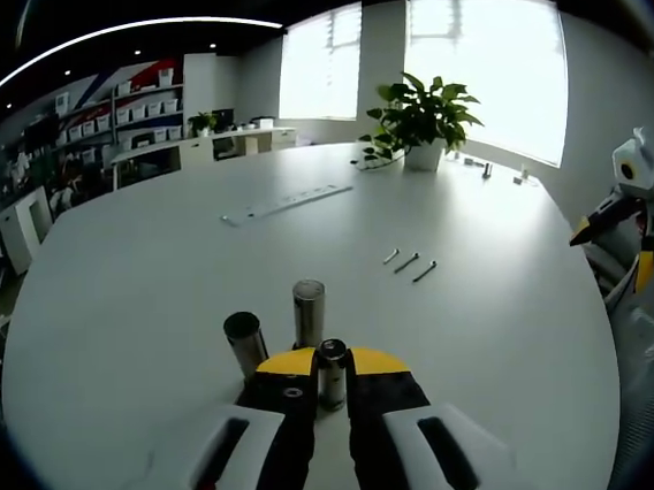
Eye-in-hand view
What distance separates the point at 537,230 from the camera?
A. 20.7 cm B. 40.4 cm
B
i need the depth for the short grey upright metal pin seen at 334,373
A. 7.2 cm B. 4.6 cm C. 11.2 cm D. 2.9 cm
C
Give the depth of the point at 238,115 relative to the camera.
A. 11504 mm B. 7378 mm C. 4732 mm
C
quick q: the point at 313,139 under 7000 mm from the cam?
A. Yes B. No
A
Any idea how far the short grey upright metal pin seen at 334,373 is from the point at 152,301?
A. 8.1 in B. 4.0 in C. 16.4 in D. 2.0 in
A
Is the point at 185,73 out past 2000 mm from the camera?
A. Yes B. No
A
